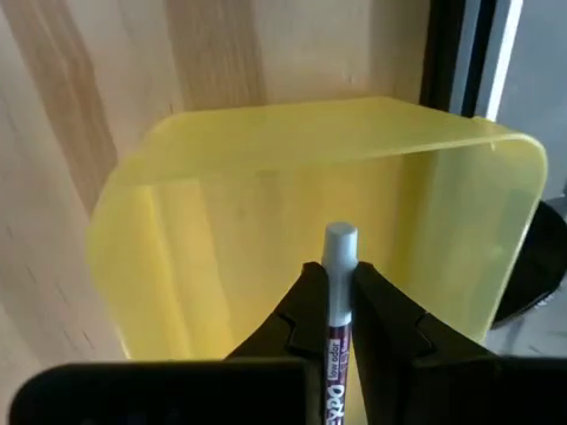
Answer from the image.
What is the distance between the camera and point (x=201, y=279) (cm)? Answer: 18.1 cm, roughly.
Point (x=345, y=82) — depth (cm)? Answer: Around 15.4 cm.
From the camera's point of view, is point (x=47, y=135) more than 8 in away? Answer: No
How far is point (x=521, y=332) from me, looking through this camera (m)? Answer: About 2.060 m from the camera.
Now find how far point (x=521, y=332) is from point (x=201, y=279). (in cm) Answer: I'd say 241.0 cm.
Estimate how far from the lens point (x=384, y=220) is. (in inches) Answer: It's roughly 7.5 in from the lens.
